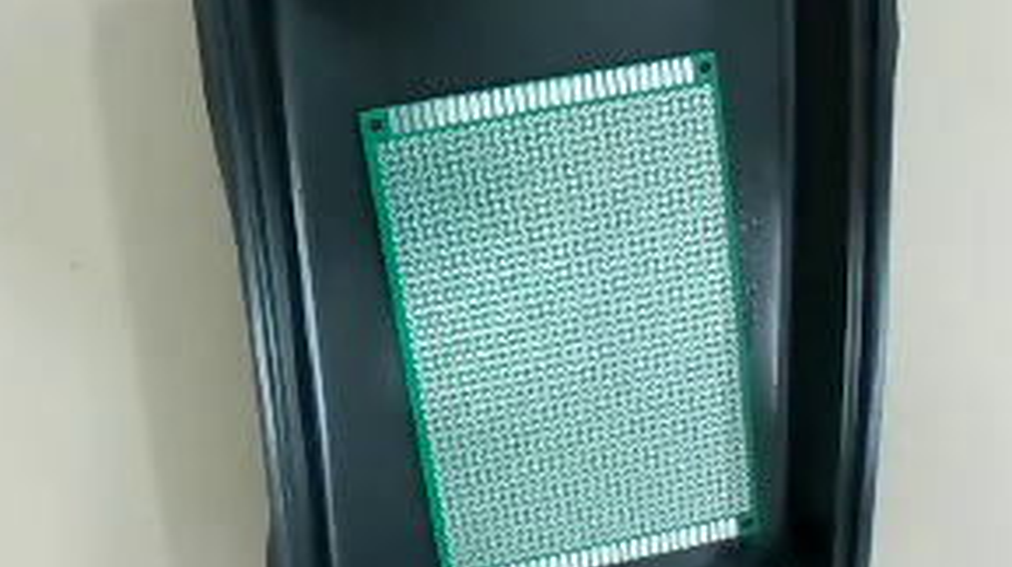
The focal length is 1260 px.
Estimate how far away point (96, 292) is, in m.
0.279
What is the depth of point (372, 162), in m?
0.269
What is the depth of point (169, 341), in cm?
28.3
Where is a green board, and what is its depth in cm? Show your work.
Position in the image: (555, 211)
Endpoints: (405, 354), (739, 293)
Span in the image = √((739 − 405)² + (354 − 293)²) = 340 px
True span ≈ 7.9 cm
Depth = focal length × true span / span in the image = 1260 × 7.9 / 340 = 29.3 cm
